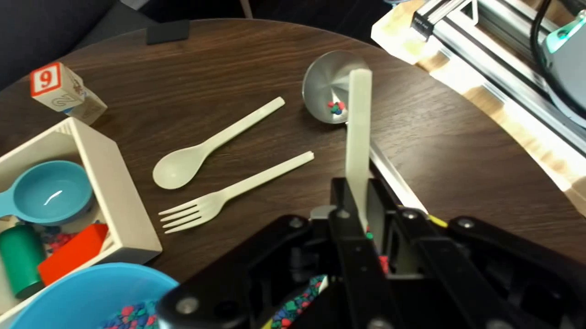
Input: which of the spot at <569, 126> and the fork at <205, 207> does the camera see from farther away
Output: spot at <569, 126>
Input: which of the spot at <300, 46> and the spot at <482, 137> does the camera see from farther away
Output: spot at <300, 46>
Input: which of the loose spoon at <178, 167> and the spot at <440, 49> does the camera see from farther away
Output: spot at <440, 49>
